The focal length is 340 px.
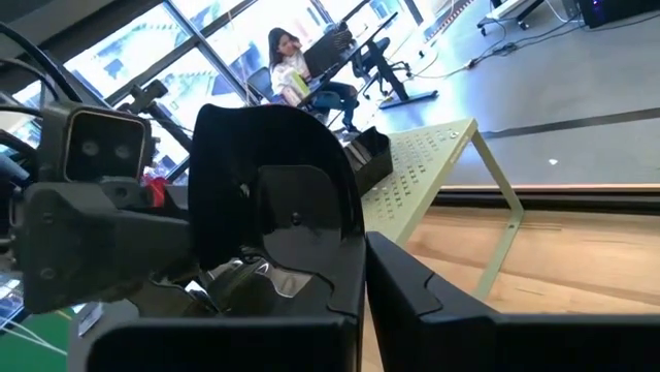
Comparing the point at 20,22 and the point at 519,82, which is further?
the point at 20,22

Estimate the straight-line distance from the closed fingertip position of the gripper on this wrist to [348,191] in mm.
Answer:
24

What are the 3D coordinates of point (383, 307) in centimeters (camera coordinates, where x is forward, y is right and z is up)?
(7.9, 1.1, -2.9)

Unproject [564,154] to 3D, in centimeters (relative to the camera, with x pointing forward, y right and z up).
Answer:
(163.7, 112.9, 15.4)

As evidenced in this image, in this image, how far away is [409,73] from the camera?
394.5cm

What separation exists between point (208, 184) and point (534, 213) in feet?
1.322

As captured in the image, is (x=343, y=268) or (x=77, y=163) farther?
(x=77, y=163)

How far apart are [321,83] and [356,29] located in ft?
3.550

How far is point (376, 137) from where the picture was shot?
0.419 m

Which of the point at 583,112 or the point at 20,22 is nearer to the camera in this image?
the point at 583,112

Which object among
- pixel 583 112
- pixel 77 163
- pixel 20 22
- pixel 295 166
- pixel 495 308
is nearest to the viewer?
pixel 295 166

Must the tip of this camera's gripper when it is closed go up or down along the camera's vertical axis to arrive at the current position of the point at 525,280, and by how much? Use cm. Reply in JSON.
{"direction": "down", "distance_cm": 8.3}

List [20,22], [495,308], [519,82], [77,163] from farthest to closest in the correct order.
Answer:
1. [20,22]
2. [519,82]
3. [495,308]
4. [77,163]

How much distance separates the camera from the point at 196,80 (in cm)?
344.5

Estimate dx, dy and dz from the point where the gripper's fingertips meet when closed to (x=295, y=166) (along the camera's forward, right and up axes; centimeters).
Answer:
(2.6, -2.7, 2.6)

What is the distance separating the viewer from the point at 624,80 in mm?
1753

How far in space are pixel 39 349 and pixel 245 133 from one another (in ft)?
10.394

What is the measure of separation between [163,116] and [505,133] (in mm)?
1874

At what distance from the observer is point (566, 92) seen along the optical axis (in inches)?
77.89

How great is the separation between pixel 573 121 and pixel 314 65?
69.47 inches

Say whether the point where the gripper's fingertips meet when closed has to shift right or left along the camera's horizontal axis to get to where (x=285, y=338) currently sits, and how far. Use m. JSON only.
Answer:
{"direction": "left", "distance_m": 0.016}

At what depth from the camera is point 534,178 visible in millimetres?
1638

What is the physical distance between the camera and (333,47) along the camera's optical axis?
2757mm

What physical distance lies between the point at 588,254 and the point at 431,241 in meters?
0.192

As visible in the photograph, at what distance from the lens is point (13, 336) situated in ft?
7.297

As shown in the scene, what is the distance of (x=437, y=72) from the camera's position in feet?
11.307

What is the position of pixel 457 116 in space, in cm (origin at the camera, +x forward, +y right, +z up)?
(257.6, 93.4, 53.7)
